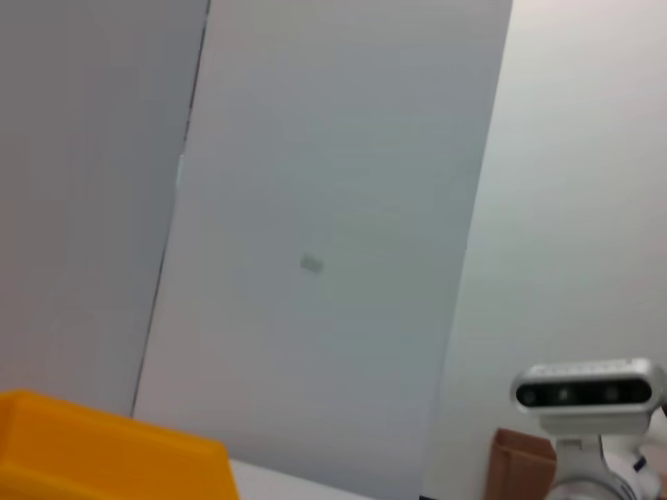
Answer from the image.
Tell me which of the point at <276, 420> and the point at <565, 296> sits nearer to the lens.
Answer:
the point at <276, 420>
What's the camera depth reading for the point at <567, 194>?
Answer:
227.8cm
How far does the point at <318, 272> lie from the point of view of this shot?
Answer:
86.3cm
